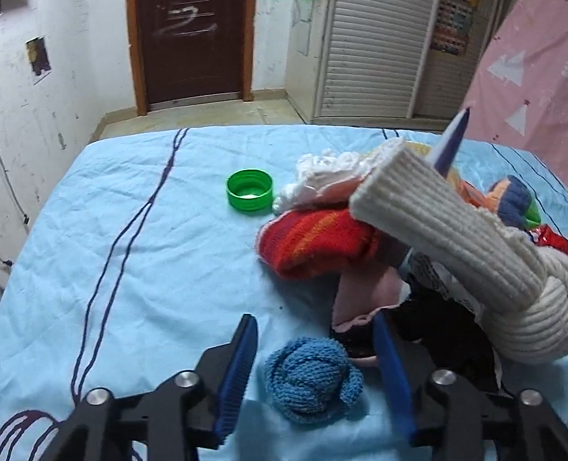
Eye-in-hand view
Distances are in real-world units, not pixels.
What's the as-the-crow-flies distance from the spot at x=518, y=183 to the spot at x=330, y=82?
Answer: about 175.7 centimeters
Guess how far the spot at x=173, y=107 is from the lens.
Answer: about 216.4 centimeters
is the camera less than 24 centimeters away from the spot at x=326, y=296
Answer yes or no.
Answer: yes
